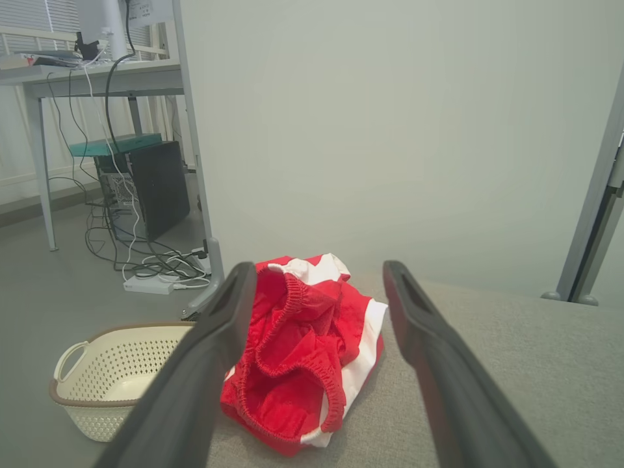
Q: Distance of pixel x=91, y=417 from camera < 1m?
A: Yes.
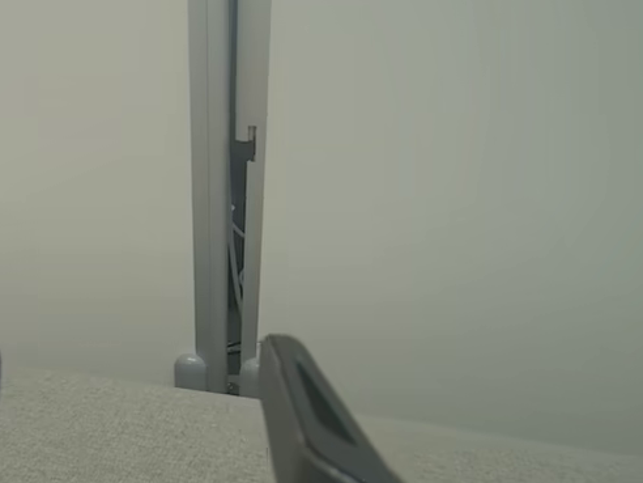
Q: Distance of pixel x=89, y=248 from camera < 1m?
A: Yes.
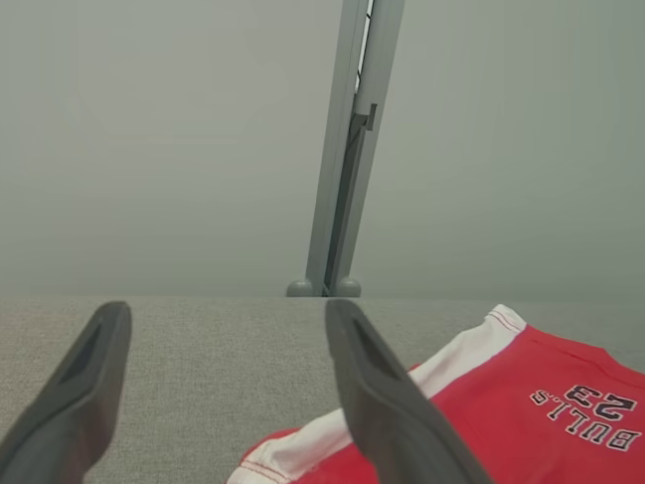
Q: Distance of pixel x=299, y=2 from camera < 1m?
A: Yes.
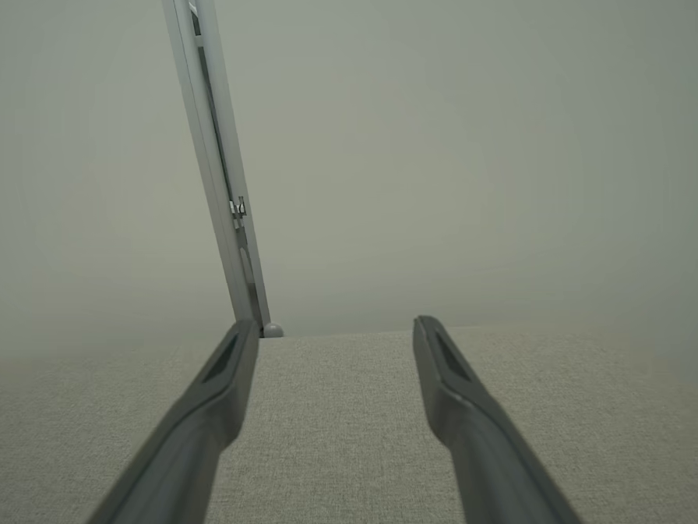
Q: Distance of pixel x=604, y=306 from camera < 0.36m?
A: No.
